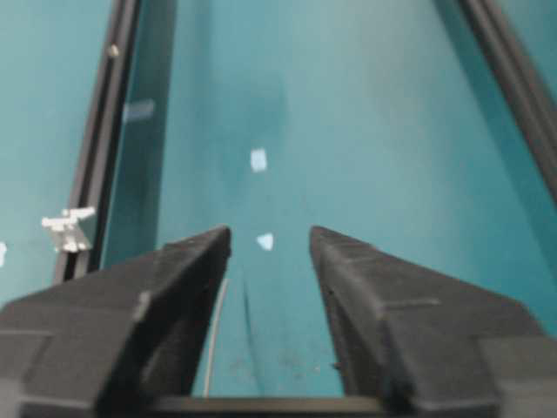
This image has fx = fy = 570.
1. What distance is pixel [197, 170] from the camera at?
Its depth is about 41.1 cm.
2. How much depth separates pixel [520, 266] from pixel [391, 20]?
Just about 15.6 cm.
3. depth of pixel [311, 91]
Depth: 45.6 cm.
4. Need depth of pixel [19, 164] from the camera.
Maybe 42.3 cm.
5. Depth of pixel [99, 84] from the viewer?
About 41.5 cm.
6. Please report the distance between the lens and pixel [158, 220].
38.5 cm from the camera.
